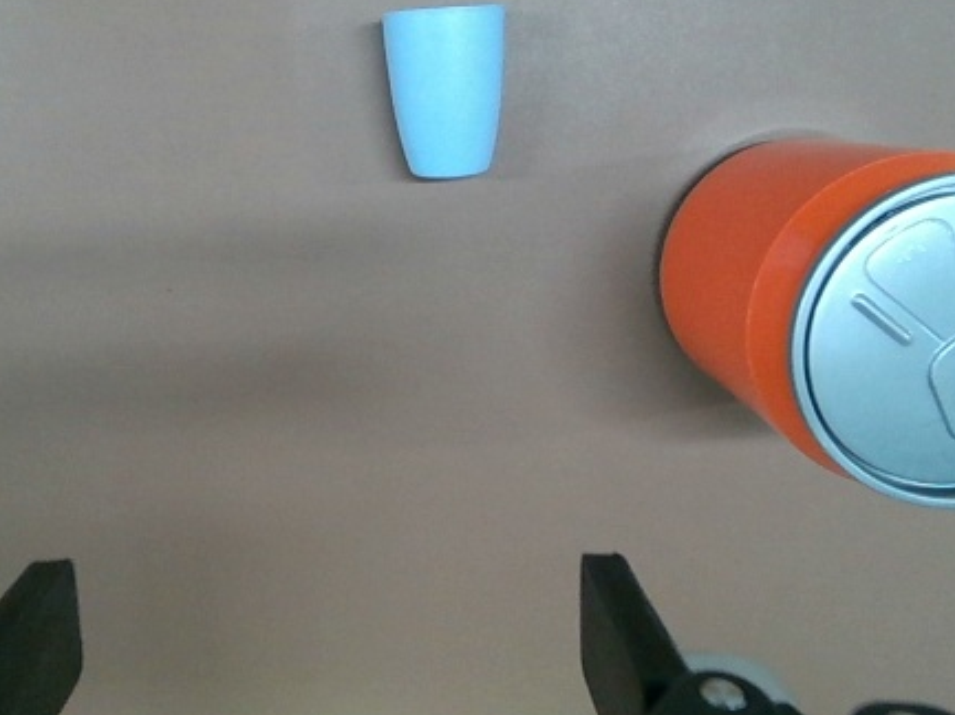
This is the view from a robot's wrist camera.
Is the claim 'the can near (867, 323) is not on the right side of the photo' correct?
no
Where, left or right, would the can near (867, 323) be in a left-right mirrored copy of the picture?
left
